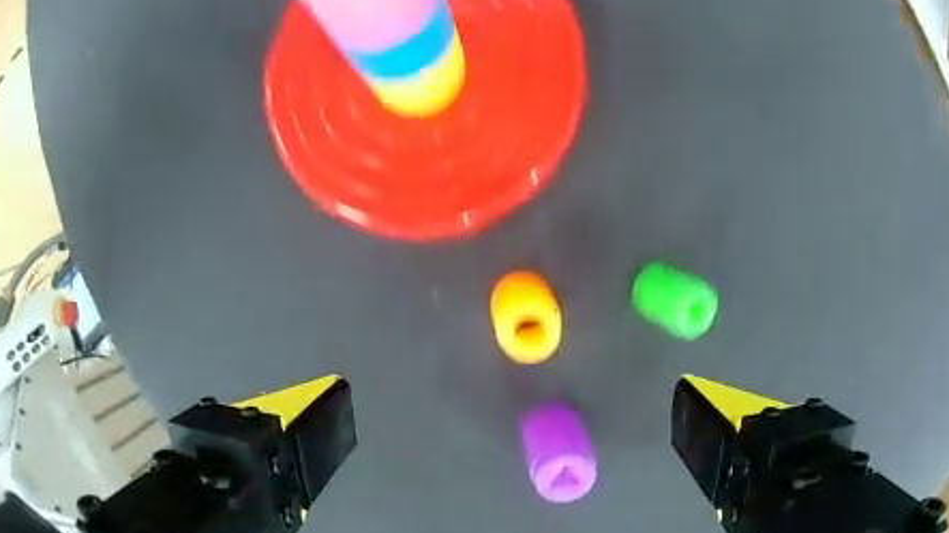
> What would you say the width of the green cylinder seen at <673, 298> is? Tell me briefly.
To grasp the green cylinder seen at <673, 298>, the gripper must open about 2.8 cm.
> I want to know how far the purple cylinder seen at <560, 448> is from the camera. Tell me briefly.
Along the camera's viewing axis, the purple cylinder seen at <560, 448> is 19.2 cm out.
